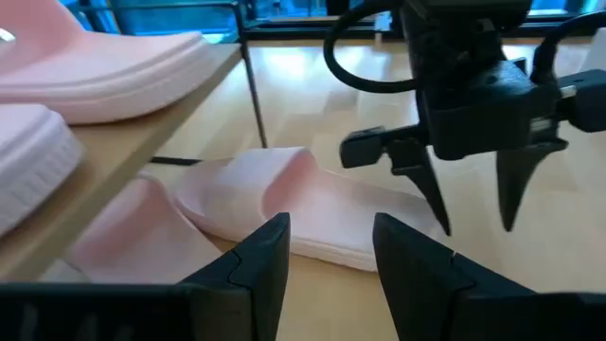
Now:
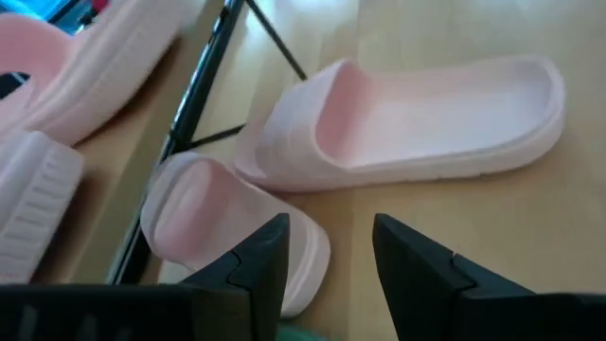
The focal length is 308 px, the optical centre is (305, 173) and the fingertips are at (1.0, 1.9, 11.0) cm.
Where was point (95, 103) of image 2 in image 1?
[106, 106]
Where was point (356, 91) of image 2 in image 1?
[302, 174]
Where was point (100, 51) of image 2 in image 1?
[143, 77]
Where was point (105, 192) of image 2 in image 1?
[86, 188]
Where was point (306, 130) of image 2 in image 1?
[258, 191]
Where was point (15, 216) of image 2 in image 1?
[10, 190]
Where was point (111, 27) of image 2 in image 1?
[159, 65]
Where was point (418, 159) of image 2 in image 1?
[334, 245]
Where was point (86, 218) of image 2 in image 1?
[58, 207]
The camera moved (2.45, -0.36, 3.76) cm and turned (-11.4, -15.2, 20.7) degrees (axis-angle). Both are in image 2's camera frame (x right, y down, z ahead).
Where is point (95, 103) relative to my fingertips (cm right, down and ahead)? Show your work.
In image 1: (106, 106)
Lens distortion: small
Corrected for the turn = (106, 106) rotated by (11.4, 15.2, -20.7) degrees = (181, 109)
Parallax in x = 181 − 95 = 86 px
Pixels from centre = 181 − 305 = -124 px
Depth = (focal length × move right − pixels from centre × move ahead) / parallax = (308 × 2.45 − (-124) × 3.76) / 86 = (754.6 − (-466.24)) / 86 = 1220.84 / 86 = 14.2 cm
Right of the camera ≈ -9.9 cm
Down from the camera ≈ -3.3 cm
From the fingertips = (right, down, depth) − fingertips = (-9.9, -3.3, 14.2) − (1.0, 1.9, 11.0) = (-10.9, -5.2, 3.2) cm
Would the fingertips close on that exact spot? no
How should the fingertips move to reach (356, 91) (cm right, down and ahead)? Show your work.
In image 1: (302, 174)
Lens distortion: small
Corrected for the turn = (302, 174) rotated by (11.4, 15.2, -20.7) degrees = (374, 98)
Parallax in x = 374 − 356 = 18 px
Pixels from centre = 374 − 305 = 69 px
Depth = (focal length × move right − pixels from centre × move ahead) / parallax = (308 × 2.45 − 69 × 3.76) / 18 = (754.6 − 259.44) / 18 = 495.16 / 18 = 27.5 cm
Right of the camera = (x − centre x) × depth / focal length = (356 − 305) × 27.5 / 308 = 4.6 cm
Down from the camera = (y − centre y) × depth / focal length = (91 − 173) × 27.5 / 308 = -7.3 cm
From the fingertips = (right, down, depth) − fingertips = (4.6, -7.3, 27.5) − (1.0, 1.9, 11.0) = (3.6, -9.2, 16.5) cm
Would the fingertips close on that exact spot? no
